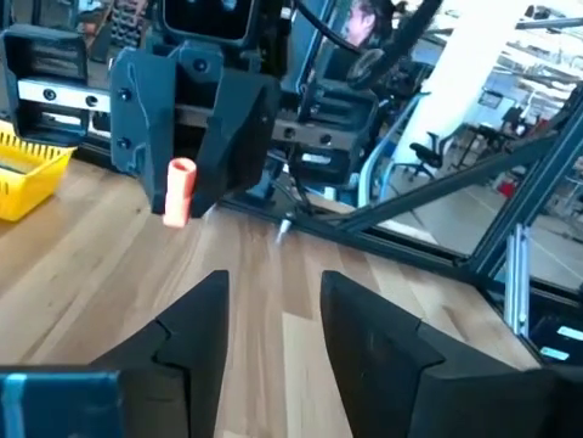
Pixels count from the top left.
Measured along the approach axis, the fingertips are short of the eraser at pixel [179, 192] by 5 cm.
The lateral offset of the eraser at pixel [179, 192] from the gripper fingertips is 4 cm to the left.
